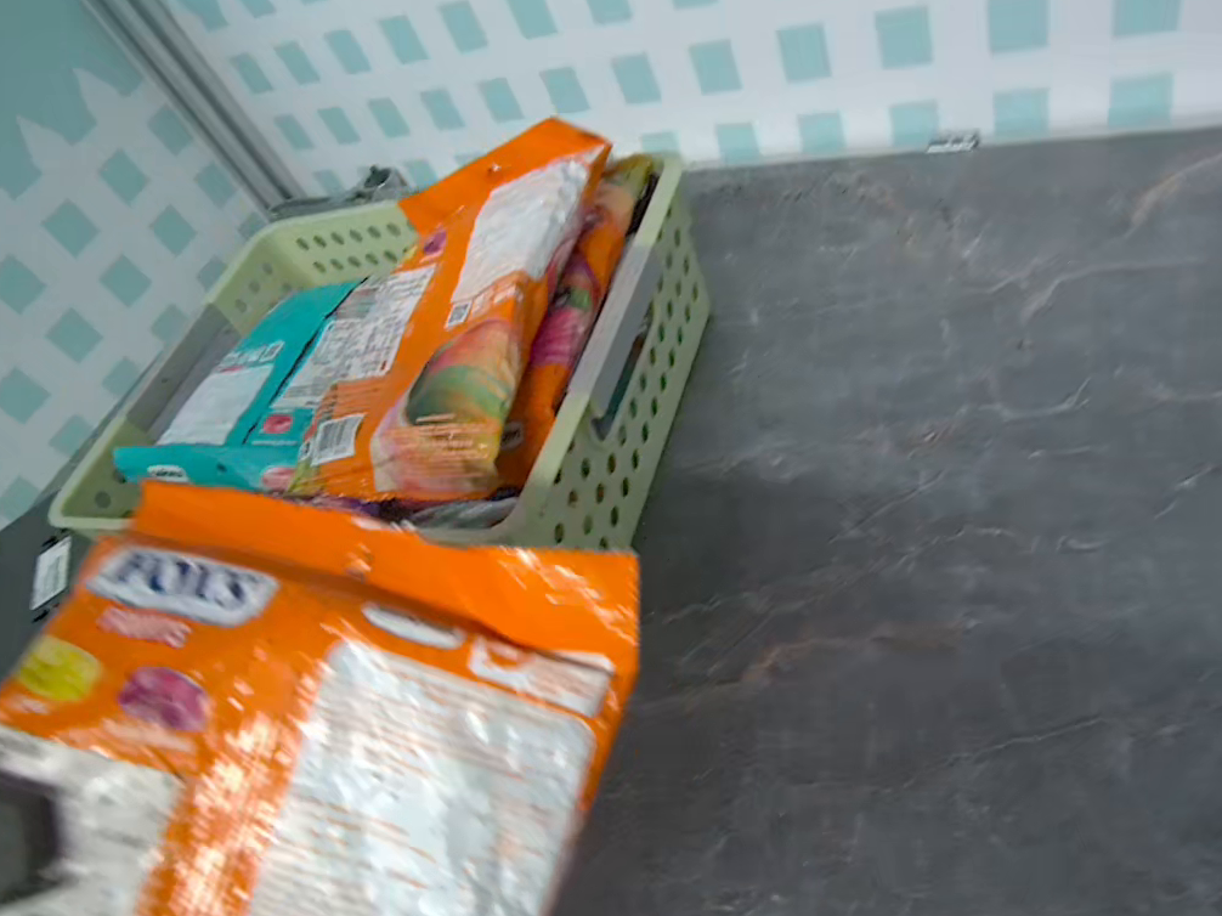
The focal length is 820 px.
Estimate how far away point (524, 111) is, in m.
0.607
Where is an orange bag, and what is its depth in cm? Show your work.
Location: (433, 365)
Edges: (390, 498), (509, 141)
Apparent size = sqrt((509 - 390)^2 + (498 - 141)^2) = 376 px
Physical size: about 16.7 cm
Depth = focal length * physical size / apparent size = 820 * 16.7 / 376 = 36.4 cm
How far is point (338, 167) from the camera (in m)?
0.732
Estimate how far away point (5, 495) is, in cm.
63.2
